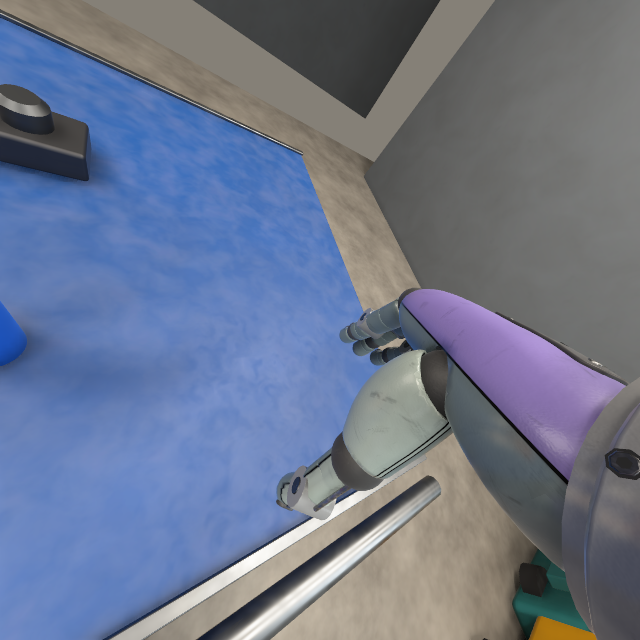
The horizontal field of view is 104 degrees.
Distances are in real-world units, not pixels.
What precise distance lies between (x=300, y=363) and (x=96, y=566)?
0.316 metres

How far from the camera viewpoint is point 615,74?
159.2 cm

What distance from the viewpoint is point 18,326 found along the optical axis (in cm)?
25.3

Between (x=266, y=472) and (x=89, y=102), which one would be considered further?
(x=89, y=102)

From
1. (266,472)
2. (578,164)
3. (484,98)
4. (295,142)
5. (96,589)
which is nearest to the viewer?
(96,589)

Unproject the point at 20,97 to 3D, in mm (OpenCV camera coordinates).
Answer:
(-384, -285, 319)

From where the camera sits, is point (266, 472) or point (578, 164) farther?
point (578, 164)

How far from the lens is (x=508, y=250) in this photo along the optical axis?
2.055 m

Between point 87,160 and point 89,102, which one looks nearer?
point 87,160

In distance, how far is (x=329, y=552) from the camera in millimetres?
317

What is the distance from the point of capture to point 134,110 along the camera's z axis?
524mm

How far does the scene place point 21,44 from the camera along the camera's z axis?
0.451 m

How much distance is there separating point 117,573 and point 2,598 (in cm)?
7.4

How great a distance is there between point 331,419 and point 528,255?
2.322 metres

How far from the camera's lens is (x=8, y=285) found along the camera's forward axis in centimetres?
28.7

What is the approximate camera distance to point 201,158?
566 mm

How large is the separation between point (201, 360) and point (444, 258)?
263.2 centimetres

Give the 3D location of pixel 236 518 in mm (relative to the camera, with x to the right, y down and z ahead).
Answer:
(-100, 238, 299)

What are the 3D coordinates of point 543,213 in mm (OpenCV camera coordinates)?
(1689, -805, 1877)

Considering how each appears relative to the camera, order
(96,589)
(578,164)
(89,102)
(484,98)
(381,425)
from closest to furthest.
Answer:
(381,425) < (96,589) < (89,102) < (578,164) < (484,98)

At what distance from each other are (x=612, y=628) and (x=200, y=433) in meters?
0.360

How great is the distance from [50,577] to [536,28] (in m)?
3.520

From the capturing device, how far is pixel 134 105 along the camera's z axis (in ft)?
1.743
